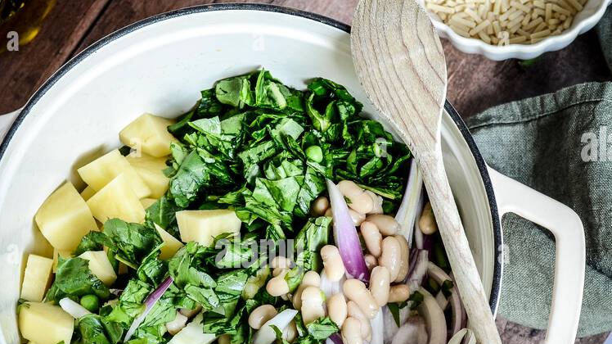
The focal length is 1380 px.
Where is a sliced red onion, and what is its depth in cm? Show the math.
Position in the image: (347, 237)
Edge pixels: (330, 182), (362, 281)
Size in pixels = √((362 − 330)² + (281 − 182)²) = 104 px
Physical size ≈ 6.1 cm
Depth = focal length × physical size / size in pixels = 1380 × 6.1 / 104 = 80.9 cm
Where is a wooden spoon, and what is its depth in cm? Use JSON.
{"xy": [416, 118], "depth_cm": 76.6}
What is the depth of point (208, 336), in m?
0.810
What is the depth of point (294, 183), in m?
0.816
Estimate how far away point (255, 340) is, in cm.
81.0
